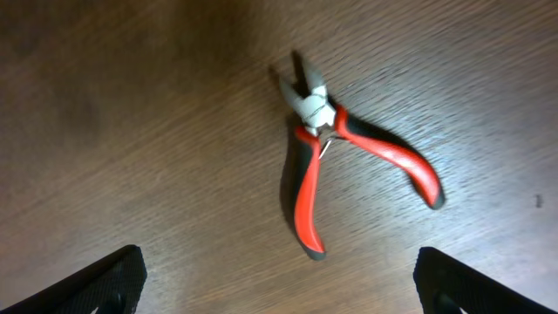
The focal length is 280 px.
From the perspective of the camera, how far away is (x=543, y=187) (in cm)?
16.2

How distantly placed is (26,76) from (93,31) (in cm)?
3.9

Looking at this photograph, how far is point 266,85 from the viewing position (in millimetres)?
131

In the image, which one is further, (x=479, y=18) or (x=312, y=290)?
(x=312, y=290)

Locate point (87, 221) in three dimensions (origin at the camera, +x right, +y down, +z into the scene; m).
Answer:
(-0.109, 0.038, 0.161)

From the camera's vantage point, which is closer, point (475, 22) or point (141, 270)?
point (141, 270)

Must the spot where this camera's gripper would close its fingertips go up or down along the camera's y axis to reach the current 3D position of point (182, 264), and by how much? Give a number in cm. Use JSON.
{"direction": "down", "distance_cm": 3.4}

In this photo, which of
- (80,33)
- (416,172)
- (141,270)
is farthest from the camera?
(416,172)

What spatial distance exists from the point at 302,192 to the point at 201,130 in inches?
2.30

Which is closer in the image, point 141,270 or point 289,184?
point 141,270

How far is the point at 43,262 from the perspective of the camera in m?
0.17

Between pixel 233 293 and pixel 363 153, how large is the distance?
129 millimetres

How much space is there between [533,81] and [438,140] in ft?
0.16

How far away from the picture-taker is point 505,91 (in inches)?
5.37

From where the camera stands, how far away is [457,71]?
132 millimetres

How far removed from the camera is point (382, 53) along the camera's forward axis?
0.416 ft

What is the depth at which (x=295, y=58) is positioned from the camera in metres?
0.13

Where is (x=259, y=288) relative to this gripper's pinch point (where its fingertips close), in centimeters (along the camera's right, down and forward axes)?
(-1.1, 5.5, 9.6)

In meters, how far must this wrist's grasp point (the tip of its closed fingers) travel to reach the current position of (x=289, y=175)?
0.06

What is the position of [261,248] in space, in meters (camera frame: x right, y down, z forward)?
(-0.009, 0.057, 0.175)

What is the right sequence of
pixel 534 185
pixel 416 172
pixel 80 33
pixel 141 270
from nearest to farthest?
1. pixel 141 270
2. pixel 80 33
3. pixel 416 172
4. pixel 534 185

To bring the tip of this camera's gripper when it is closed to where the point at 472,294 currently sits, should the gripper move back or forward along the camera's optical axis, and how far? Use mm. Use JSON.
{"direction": "back", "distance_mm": 28}

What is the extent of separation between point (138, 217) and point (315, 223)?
102mm

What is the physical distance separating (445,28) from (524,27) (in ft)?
0.12

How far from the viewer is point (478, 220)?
0.17m

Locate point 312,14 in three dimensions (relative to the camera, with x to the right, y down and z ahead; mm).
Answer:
(15, -60, 119)

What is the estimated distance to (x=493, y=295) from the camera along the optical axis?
0.06 m
